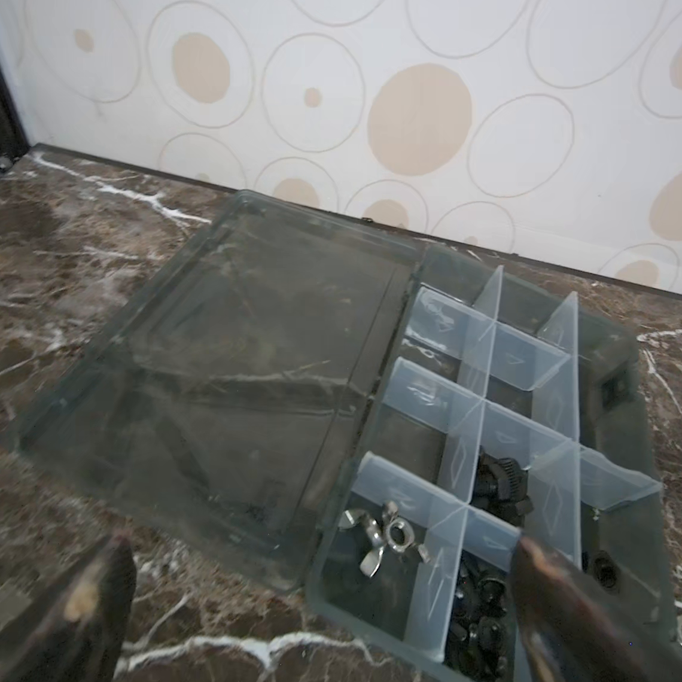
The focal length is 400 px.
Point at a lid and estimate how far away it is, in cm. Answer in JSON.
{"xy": [202, 418], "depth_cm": 29.0}
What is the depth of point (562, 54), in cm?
36.4
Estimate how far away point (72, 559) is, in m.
0.23
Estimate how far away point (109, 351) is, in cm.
30.5
